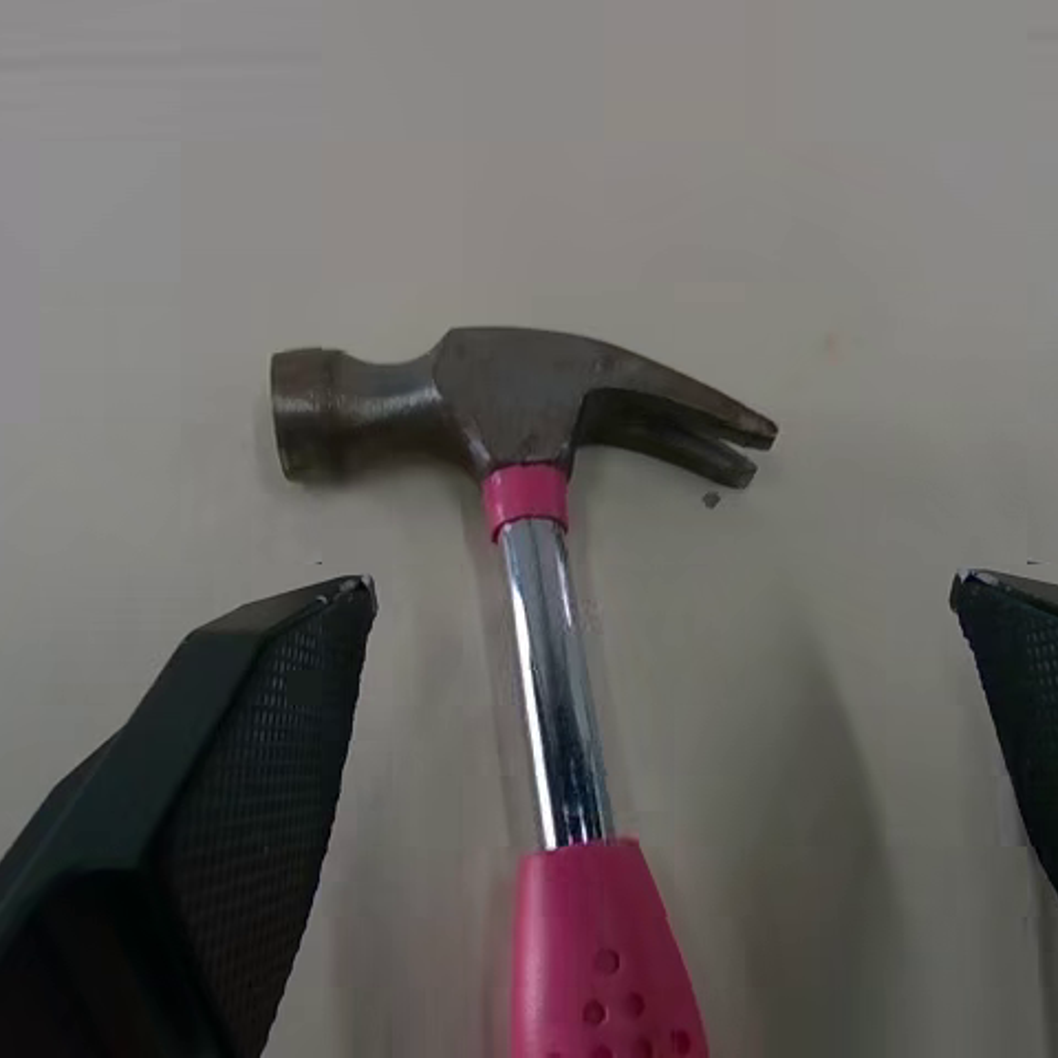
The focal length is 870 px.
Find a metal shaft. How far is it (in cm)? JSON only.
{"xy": [571, 810], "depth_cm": 11.6}
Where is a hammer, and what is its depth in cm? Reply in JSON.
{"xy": [503, 402], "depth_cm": 13.9}
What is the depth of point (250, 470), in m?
0.149
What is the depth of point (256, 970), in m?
0.069
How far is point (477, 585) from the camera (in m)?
0.144
